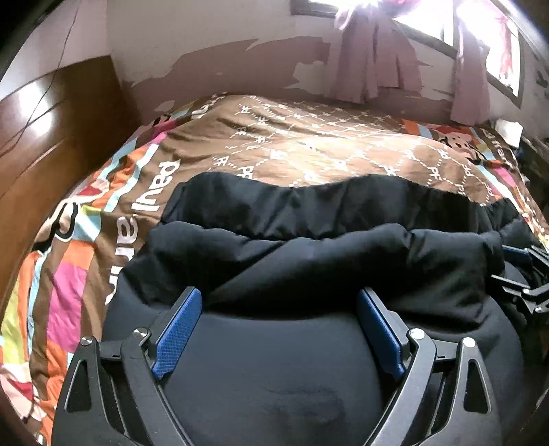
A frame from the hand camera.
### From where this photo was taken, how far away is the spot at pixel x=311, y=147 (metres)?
0.370 m or so.

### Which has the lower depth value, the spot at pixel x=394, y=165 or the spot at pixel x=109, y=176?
The spot at pixel x=394, y=165 is nearer the lens.

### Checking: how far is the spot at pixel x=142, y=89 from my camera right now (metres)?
Roughly 0.707 m from the viewpoint.

